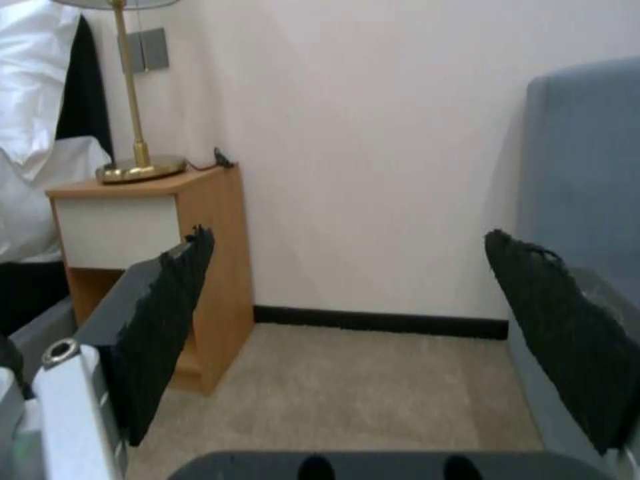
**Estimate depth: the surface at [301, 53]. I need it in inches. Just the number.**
37.9

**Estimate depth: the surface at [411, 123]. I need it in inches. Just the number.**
36.3

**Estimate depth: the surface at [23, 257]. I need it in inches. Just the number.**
32.7

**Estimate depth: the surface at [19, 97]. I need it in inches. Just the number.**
35.9

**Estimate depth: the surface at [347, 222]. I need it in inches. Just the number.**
40.3

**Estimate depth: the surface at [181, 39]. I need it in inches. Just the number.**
41.1

